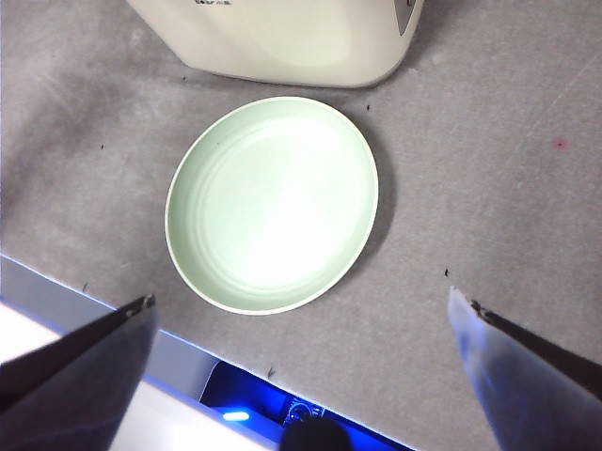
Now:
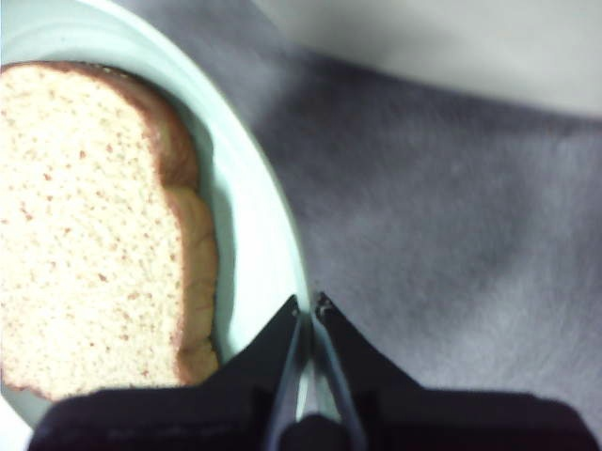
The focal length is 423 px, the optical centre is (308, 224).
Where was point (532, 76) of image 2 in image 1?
[307, 62]
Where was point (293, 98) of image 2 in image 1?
[189, 102]
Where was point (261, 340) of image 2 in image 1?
on the gripper
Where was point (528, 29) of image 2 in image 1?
[288, 29]
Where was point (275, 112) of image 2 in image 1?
[176, 112]
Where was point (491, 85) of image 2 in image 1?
[294, 74]
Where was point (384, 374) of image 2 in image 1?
on the gripper
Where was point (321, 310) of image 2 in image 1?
on the gripper
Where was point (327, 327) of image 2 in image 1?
on the gripper
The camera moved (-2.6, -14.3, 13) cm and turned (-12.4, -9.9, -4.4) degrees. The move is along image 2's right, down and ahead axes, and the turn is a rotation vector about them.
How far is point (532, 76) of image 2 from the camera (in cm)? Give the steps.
In image 1: (307, 62)
Lens distortion: small
Corrected for the turn = (307, 62) rotated by (12.4, 9.9, 4.4) degrees = (404, -55)
Shift in y = -55 - 76 = -131 px
Pixels from centre = -55 - 224 = -279 px
Depth = (focal length * move down - pixels from centre * move ahead) / shift = (423 * (-14.3) - (-279) * 13) / (-131) = (-6048.9 - (-3627)) / (-131) = -2421.9 / (-131) = 18.5 cm
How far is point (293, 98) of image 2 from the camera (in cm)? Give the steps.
In image 1: (189, 102)
Lens distortion: small
Corrected for the turn = (189, 102) rotated by (12.4, 9.9, 4.4) degrees = (272, -6)
Shift in y = -6 - 98 = -104 px
Pixels from centre = -6 - 224 = -230 px
Depth = (focal length * move down - pixels from centre * move ahead) / shift = (423 * (-14.3) - (-230) * 13) / (-104) = (-6048.9 - (-2990)) / (-104) = -3058.9 / (-104) = 29.4 cm
